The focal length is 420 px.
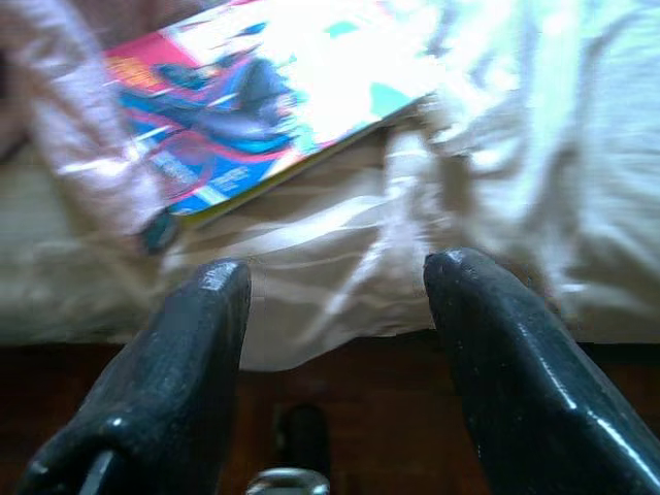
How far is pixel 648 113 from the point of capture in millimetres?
322

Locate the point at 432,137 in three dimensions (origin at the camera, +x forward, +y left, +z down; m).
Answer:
(0.303, -0.075, -0.078)

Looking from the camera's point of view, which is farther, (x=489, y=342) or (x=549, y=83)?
(x=549, y=83)

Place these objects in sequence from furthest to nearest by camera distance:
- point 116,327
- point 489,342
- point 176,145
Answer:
point 116,327 → point 176,145 → point 489,342

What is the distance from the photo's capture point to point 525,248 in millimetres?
298

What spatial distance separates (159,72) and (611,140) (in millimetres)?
341

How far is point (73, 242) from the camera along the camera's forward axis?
30.2cm

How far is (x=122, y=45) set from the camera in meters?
0.303

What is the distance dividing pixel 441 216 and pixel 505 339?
0.792ft

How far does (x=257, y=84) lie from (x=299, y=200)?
92mm

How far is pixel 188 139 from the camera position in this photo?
294 mm

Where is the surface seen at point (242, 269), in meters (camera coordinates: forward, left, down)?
(0.093, 0.019, 0.006)

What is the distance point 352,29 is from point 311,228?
15.9 cm

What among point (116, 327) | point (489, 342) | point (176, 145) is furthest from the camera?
point (116, 327)

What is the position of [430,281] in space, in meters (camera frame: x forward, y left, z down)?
(0.101, -0.024, 0.009)

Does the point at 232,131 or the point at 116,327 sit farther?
the point at 116,327

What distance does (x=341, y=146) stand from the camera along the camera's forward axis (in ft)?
0.990

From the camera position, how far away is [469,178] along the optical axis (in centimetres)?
30.2

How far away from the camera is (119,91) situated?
11.54 inches

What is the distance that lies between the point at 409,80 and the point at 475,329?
26.7 centimetres

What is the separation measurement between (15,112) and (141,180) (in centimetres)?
10.3

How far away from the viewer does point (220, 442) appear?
72 millimetres

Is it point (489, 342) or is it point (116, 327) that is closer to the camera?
point (489, 342)
